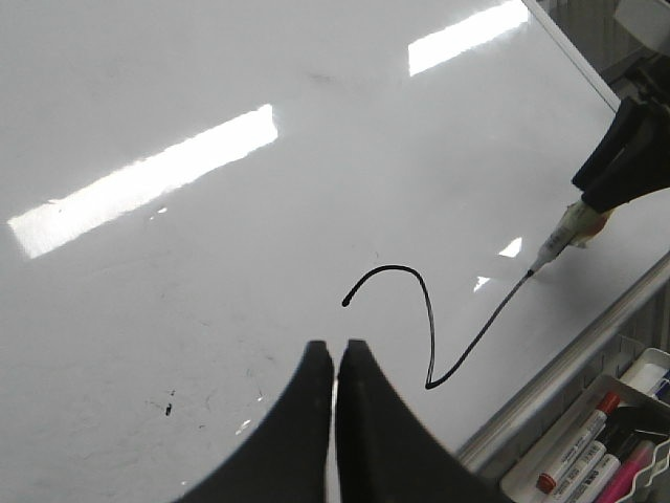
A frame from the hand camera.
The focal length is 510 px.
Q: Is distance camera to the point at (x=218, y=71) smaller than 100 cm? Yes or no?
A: yes
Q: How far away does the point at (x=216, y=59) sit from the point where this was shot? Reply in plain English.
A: Its depth is about 40.8 cm.
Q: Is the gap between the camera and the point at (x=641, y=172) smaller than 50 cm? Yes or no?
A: yes
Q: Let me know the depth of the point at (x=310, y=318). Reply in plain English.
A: I'd say 35.2 cm.
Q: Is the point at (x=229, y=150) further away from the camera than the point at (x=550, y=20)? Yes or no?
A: no
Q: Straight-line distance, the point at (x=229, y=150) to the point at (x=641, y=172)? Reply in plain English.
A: Roughly 28.1 cm in a straight line.
